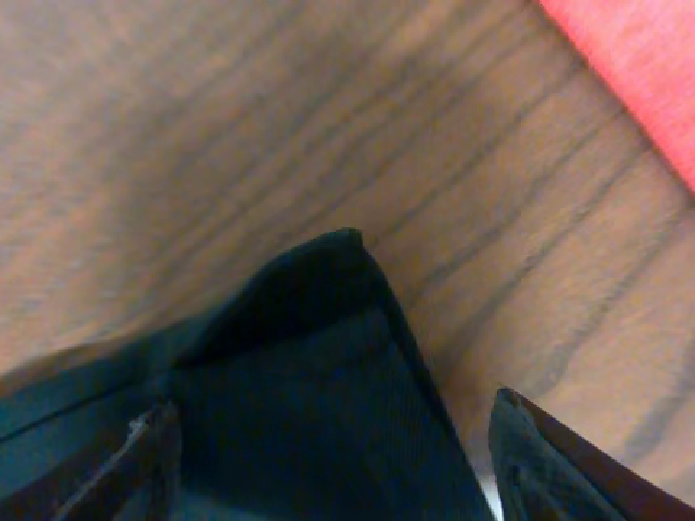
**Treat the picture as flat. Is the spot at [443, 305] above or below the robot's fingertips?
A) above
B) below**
A)

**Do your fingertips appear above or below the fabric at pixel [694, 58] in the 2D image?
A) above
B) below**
B)

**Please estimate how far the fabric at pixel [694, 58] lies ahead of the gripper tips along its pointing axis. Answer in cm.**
2.7 cm.

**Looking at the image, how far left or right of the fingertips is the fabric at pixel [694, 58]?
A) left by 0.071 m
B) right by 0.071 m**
B)

